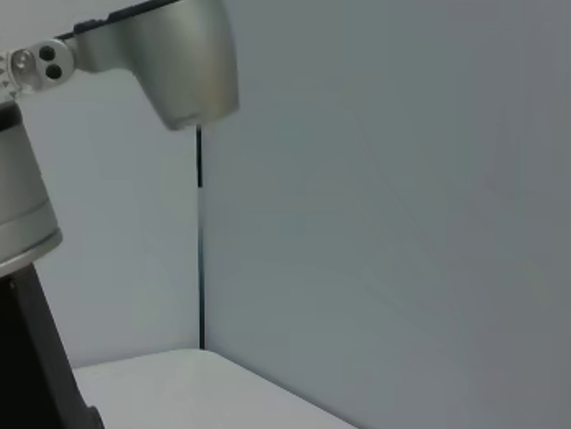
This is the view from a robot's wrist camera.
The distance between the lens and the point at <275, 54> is 70 cm.
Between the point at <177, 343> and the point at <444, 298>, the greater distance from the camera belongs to the point at <177, 343>.
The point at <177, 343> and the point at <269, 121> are 22 cm apart.
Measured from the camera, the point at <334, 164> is 66 cm away.
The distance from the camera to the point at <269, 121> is 72 cm.
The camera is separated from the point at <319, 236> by 68 cm.
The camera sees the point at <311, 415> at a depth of 68 cm.
